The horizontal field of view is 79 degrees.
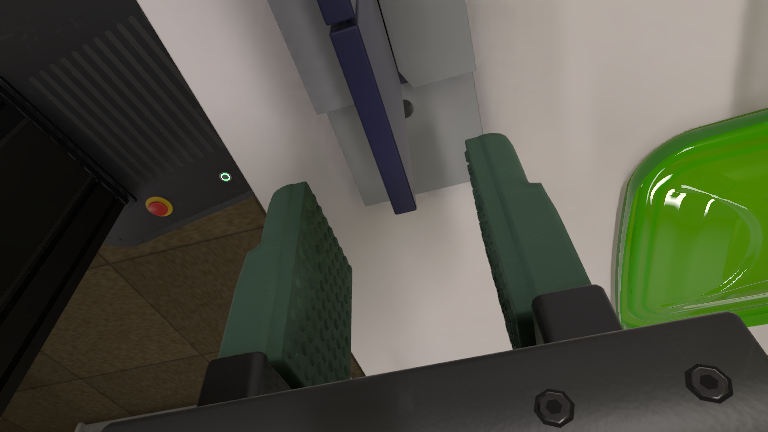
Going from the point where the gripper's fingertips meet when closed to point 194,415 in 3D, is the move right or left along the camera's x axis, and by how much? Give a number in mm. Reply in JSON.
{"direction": "left", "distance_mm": 34}

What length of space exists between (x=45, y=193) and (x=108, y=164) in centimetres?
12.1

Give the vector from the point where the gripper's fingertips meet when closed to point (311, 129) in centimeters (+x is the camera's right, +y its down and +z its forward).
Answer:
(-3.7, -3.7, 7.5)

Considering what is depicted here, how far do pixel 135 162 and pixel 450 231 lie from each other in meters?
0.732

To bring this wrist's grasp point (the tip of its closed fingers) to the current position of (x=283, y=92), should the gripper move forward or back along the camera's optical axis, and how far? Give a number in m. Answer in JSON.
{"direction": "forward", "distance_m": 0.063}

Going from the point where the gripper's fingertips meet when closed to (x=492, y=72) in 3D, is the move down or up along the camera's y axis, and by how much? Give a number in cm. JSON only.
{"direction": "up", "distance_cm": 5.7}

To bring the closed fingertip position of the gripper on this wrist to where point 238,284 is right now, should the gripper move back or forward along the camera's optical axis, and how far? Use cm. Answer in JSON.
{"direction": "back", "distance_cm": 3.1}

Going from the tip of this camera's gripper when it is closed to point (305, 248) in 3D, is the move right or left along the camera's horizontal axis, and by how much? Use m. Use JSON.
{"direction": "left", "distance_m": 0.023}

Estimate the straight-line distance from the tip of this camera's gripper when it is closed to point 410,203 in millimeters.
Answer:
11

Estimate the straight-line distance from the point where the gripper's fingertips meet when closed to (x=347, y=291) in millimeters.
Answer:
28

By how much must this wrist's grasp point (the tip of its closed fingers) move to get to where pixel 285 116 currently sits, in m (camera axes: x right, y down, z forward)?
(-0.047, -0.042, 0.070)

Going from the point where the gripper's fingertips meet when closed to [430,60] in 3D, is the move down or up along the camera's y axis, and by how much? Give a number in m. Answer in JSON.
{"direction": "up", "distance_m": 0.053}

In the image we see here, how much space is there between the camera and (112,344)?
160.0 cm

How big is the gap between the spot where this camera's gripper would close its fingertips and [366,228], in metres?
0.117

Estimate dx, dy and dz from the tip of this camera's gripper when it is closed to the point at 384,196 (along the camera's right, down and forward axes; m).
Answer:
(-0.005, -0.008, 0.088)

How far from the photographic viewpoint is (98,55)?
68.3 centimetres

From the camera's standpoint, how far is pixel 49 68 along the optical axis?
693 mm

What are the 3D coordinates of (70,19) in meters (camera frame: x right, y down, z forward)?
(-0.434, -0.272, 0.648)

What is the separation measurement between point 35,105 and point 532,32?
823 millimetres

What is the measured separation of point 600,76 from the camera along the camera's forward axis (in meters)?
0.194
